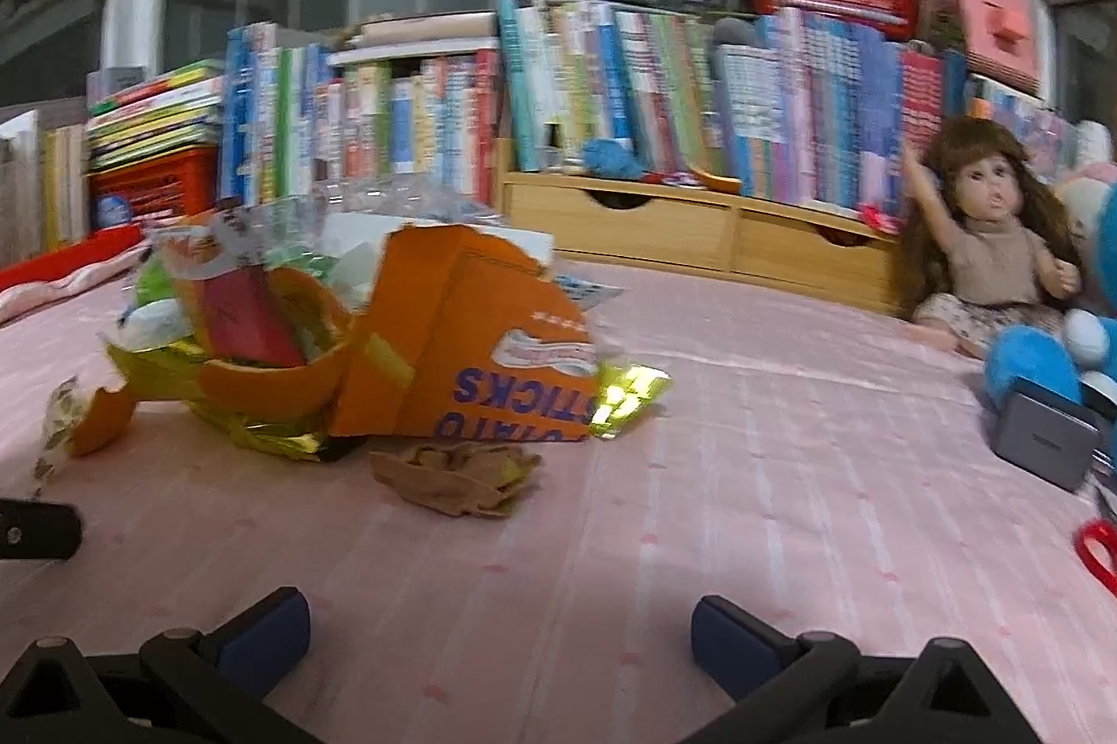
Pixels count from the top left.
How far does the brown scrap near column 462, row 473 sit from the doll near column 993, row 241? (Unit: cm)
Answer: 53.0
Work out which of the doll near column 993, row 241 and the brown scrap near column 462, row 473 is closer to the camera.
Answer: brown scrap
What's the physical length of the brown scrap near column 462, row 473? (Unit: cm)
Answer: 5.2
